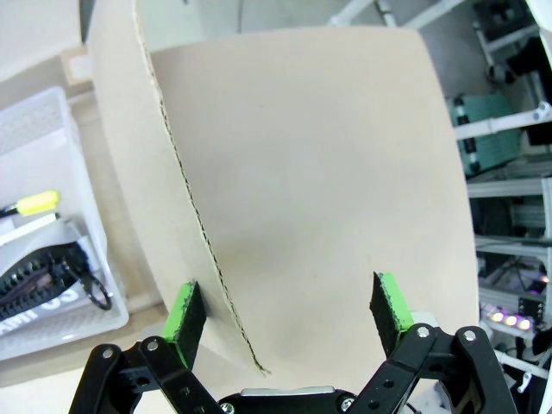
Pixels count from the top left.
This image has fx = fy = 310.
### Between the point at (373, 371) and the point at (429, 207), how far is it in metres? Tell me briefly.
Around 0.253m.

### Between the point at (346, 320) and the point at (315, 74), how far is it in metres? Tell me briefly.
Around 0.316m.

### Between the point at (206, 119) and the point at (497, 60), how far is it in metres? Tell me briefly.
Around 2.516m.

